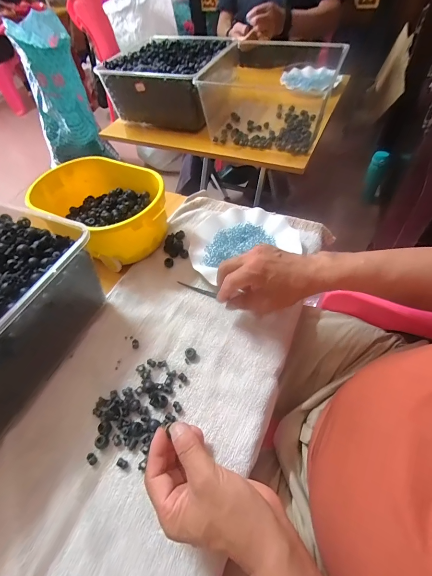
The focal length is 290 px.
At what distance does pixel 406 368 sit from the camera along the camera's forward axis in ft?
0.960

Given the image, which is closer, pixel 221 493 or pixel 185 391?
pixel 221 493

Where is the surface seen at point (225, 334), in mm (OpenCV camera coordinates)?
(13, 66, 418)

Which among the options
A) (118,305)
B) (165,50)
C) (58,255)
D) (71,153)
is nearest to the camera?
(58,255)

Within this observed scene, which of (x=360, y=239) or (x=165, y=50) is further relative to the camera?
(x=360, y=239)

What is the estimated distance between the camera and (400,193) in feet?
4.110

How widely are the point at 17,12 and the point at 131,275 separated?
2574 mm

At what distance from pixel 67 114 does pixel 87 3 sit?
1.934ft

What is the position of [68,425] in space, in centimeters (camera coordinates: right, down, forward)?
(-18.0, 16.8, 35.6)

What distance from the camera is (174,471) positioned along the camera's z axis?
29.0cm

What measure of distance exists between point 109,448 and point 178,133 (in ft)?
2.508

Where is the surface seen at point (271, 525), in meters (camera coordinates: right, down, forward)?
(0.044, 0.188, 0.231)

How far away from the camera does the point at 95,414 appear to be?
1.184 feet

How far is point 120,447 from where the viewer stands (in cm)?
33.9

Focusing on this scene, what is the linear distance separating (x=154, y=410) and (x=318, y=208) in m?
1.409

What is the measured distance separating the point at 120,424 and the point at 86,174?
45.4 centimetres

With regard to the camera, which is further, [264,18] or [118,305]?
[264,18]

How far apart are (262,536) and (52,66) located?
5.169ft

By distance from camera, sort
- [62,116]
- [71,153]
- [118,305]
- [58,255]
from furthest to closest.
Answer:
[71,153], [62,116], [118,305], [58,255]

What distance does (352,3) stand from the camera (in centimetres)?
125.6

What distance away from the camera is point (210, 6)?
1.378m

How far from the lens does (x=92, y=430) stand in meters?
0.350

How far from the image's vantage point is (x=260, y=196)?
148.2 centimetres
